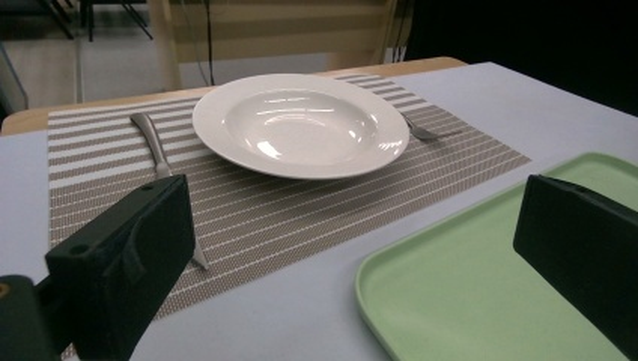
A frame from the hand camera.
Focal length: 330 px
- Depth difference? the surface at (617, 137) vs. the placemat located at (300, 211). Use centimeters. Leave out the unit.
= 17.6
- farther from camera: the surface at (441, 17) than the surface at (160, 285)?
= Yes
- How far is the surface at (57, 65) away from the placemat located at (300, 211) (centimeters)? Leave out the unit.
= 265.8
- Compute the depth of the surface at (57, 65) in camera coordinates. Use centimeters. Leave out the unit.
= 214.4
